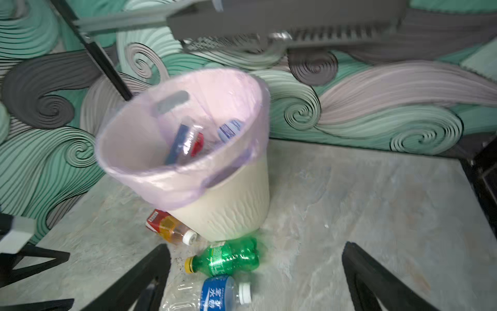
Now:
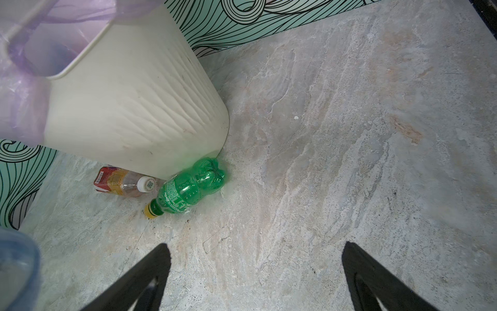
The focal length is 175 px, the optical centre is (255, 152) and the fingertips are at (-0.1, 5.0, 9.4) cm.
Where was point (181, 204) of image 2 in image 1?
[220, 272]
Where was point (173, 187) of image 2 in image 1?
[220, 256]
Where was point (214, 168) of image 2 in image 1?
[255, 249]
